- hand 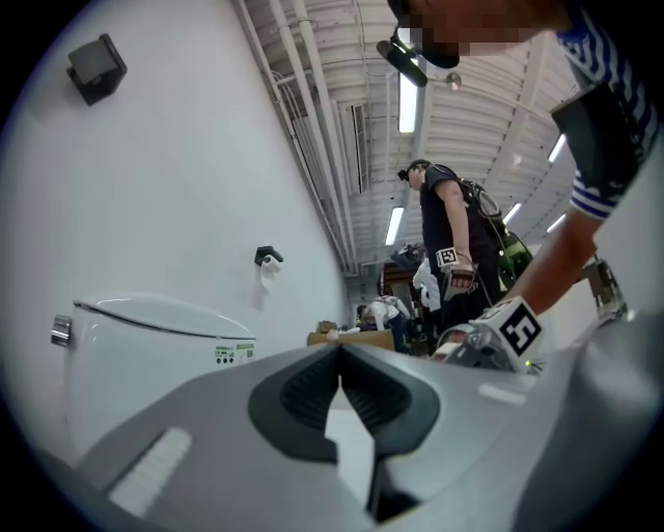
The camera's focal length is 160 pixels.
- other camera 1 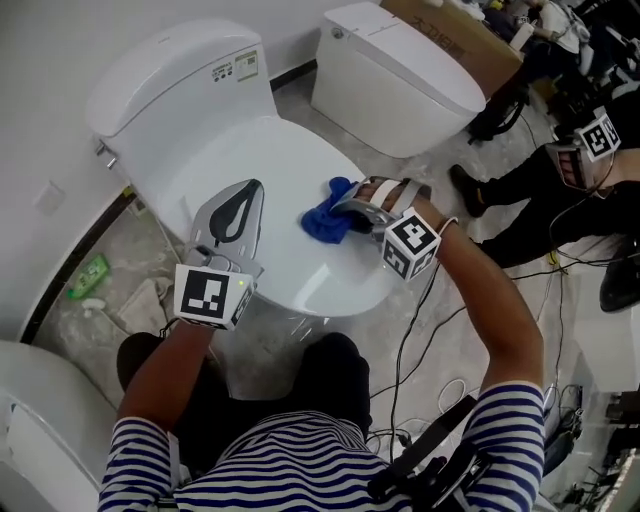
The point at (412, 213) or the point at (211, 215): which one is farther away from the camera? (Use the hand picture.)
the point at (412, 213)

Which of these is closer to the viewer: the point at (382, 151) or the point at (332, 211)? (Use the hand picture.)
the point at (382, 151)

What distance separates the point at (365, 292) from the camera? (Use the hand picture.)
about 4.1 metres

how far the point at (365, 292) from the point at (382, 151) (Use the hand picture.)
about 3.2 metres

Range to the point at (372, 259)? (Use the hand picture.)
about 4.0 metres

